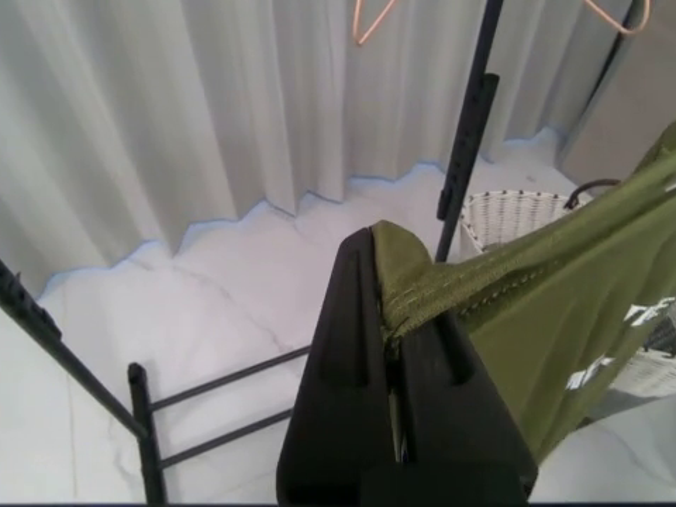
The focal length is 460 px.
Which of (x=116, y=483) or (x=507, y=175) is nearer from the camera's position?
(x=116, y=483)

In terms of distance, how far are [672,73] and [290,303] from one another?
128.5cm

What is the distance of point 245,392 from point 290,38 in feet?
2.891

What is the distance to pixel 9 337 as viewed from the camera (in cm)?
121.6

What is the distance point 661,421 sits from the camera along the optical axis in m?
1.085

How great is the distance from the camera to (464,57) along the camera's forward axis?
1351 millimetres

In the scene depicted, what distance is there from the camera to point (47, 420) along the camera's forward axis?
107.1 centimetres

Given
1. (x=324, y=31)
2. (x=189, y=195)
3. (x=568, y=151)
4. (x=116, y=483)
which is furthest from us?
(x=568, y=151)

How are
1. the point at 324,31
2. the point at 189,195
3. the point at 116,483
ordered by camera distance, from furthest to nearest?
the point at 189,195, the point at 324,31, the point at 116,483

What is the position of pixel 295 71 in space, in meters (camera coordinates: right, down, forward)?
(-0.110, -0.475, 1.179)

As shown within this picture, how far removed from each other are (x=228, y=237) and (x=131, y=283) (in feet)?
1.053

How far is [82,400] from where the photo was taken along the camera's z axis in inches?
43.44

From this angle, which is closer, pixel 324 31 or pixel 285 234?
pixel 324 31

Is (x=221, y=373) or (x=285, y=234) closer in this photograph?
(x=221, y=373)

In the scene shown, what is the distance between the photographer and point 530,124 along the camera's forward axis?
5.711 ft

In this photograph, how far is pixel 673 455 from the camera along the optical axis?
1.035 metres

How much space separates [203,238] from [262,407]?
0.606 meters

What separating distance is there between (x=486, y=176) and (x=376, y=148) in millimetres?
450

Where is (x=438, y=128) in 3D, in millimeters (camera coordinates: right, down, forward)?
(347, -427, 1554)

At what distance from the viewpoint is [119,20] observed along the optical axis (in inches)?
38.11

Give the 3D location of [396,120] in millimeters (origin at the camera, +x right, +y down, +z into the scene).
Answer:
(187, -421, 1438)

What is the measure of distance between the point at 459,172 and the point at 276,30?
0.595 m

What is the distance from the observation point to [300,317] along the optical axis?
1269 millimetres
